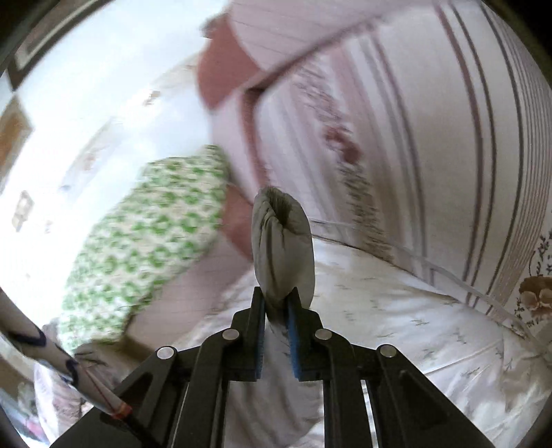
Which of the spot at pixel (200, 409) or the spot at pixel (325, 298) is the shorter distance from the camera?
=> the spot at pixel (200, 409)
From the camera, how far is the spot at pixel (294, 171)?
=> 36.2 cm
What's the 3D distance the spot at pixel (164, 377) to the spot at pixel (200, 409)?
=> 1.9 cm
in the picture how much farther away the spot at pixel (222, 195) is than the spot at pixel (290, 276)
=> 38.8 cm
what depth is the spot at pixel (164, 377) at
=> 5.2 cm
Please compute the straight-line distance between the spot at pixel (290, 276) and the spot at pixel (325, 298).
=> 22.3 cm
